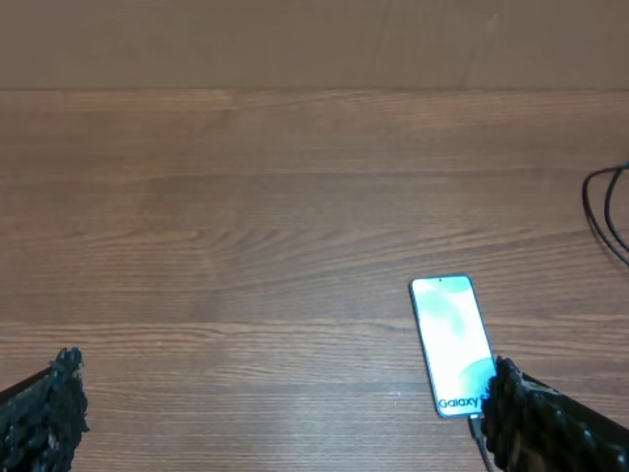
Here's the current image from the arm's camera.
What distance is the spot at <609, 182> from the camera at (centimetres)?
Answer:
62.7 cm
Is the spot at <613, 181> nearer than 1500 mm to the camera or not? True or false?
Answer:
true
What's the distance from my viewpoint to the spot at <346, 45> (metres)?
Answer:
0.616 m
